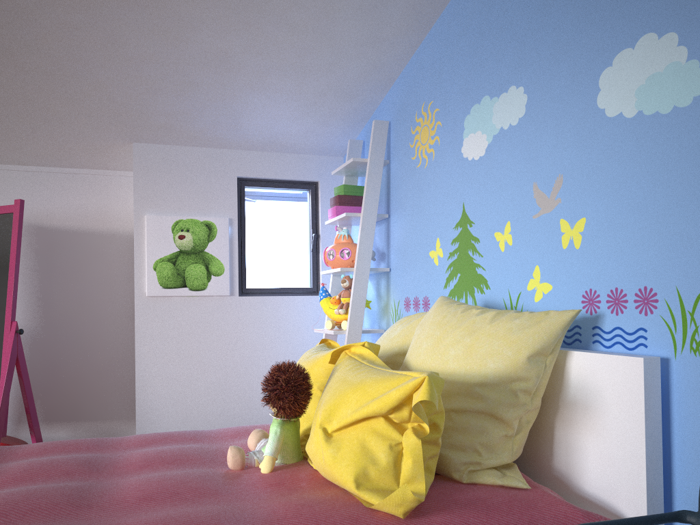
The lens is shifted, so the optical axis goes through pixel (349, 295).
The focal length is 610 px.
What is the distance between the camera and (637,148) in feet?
5.03

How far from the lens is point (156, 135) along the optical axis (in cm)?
323

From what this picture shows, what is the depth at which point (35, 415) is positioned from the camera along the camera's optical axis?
2.97 m

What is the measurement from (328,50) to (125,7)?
0.84 metres

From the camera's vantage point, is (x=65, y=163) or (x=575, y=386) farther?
(x=65, y=163)

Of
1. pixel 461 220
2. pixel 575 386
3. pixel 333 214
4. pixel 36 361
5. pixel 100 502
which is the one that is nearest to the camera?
pixel 100 502

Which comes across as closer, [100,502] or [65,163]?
[100,502]

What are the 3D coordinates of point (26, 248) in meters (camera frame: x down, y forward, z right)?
(-0.27, 3.43, -1.84)

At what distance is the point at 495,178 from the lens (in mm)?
2136

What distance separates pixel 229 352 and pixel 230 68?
153 cm

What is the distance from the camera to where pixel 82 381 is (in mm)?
3518

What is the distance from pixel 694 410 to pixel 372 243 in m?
1.79

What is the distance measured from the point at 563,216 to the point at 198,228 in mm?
2169

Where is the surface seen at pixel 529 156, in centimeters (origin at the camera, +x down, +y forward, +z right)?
(-45, 195, 58)

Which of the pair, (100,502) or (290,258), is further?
(290,258)

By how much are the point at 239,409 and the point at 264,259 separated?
88cm

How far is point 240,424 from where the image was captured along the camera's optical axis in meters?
3.45

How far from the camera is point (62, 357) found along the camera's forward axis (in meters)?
3.49

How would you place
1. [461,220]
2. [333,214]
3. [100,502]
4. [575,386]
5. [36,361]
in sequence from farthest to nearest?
[36,361] → [333,214] → [461,220] → [575,386] → [100,502]

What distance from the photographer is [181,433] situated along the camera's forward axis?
2281 millimetres

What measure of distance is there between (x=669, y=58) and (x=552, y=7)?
0.53 m

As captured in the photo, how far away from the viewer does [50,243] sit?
3.47m

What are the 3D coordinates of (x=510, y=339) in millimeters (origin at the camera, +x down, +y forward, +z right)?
(118, 1640, 436)
